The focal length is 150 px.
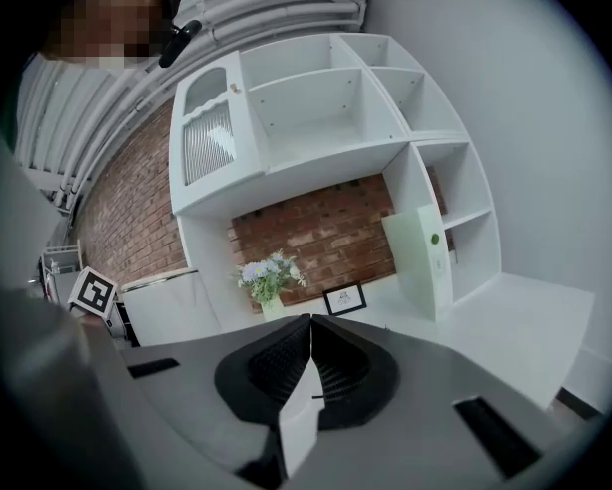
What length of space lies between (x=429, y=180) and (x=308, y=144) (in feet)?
1.57

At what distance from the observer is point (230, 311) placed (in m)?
0.47

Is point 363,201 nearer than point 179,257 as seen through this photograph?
Yes

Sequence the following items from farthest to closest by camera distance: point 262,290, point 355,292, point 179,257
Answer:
1. point 179,257
2. point 355,292
3. point 262,290

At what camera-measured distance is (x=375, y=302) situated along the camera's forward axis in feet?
1.84

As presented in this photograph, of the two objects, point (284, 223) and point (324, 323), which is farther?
point (284, 223)

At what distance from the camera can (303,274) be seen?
0.68 m

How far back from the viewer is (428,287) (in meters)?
0.34

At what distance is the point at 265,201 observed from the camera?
54.4 cm

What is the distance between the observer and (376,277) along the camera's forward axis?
653 millimetres

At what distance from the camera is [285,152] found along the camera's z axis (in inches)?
22.53

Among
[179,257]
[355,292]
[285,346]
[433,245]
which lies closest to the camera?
[285,346]

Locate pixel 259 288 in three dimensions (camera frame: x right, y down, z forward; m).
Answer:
(-0.132, 0.123, 0.405)

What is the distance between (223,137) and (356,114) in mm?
527

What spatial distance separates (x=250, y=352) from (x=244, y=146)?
424mm

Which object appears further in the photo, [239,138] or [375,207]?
[375,207]

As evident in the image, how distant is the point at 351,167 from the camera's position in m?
0.44

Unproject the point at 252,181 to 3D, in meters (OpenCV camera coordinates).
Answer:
(-0.140, -0.164, 0.360)

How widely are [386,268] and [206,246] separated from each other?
0.75 meters

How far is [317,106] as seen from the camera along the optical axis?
474mm

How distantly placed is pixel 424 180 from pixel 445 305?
35.6 cm

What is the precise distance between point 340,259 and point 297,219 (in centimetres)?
26.8

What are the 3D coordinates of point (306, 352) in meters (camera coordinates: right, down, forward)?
(-0.001, 0.081, 0.099)
